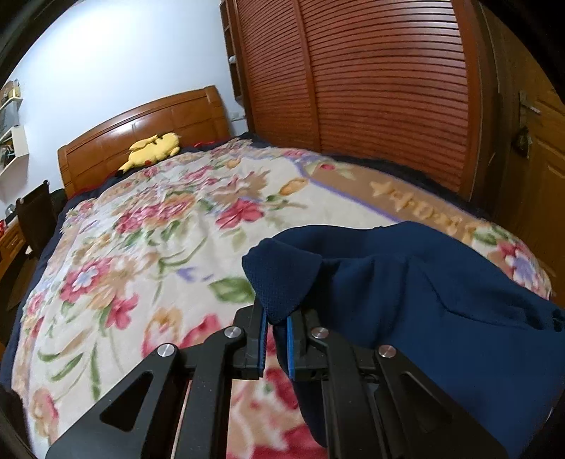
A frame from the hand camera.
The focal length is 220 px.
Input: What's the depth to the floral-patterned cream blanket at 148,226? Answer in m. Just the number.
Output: 0.610
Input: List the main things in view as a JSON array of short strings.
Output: ["bed", "floral blanket", "wooden headboard", "yellow soft object", "slatted wooden wardrobe", "navy blue fabric", "black gripper fingers"]
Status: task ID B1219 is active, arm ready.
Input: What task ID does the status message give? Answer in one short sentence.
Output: The task ID is B1219.
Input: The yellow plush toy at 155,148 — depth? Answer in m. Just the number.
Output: 1.204
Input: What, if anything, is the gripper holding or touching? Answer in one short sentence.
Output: The gripper is holding a piece of dark navy blue fabric.
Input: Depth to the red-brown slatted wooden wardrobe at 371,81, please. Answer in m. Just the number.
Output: 0.534
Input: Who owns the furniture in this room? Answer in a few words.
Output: Can't tell from the photo.
